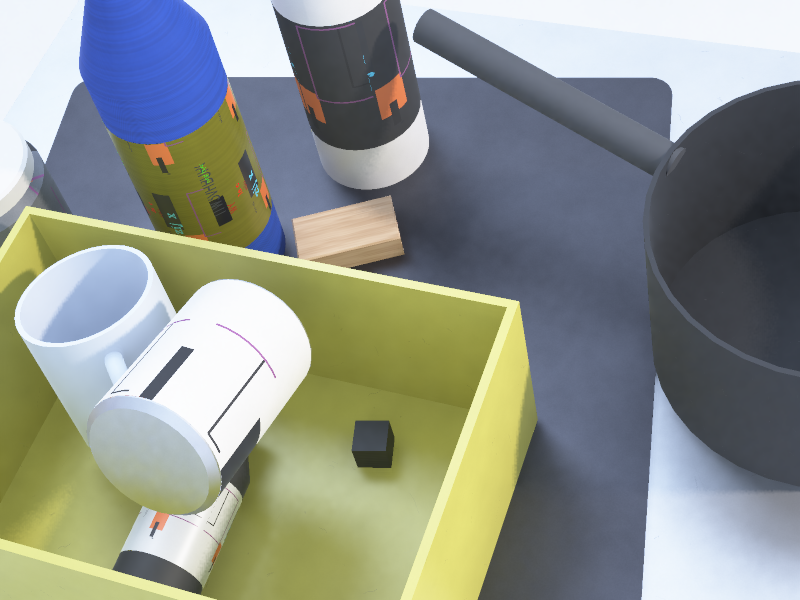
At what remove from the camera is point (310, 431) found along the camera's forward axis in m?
0.847

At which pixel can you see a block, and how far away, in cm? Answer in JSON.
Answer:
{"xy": [349, 234], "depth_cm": 90.9}

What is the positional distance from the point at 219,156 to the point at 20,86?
1.530 m

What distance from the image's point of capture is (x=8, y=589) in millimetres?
756

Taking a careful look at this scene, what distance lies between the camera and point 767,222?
881 mm

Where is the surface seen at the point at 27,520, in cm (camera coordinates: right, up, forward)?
(-22.1, -13.1, 84.3)

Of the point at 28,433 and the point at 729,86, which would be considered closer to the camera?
the point at 28,433

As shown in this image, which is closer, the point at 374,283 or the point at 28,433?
the point at 374,283

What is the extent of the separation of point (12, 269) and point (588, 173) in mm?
370

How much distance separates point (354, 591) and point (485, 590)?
0.237 feet

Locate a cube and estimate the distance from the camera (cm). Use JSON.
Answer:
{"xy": [373, 444], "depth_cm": 81.2}

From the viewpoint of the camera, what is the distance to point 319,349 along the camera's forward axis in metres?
0.841

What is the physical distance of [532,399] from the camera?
31.80 inches

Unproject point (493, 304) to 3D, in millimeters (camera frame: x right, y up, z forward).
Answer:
(48, -2, 736)

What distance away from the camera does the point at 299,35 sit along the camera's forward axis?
847 millimetres

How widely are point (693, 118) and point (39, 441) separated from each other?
471 millimetres

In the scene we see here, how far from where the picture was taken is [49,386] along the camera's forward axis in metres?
0.880

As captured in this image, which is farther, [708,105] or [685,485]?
[708,105]

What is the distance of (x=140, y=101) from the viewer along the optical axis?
0.771 meters
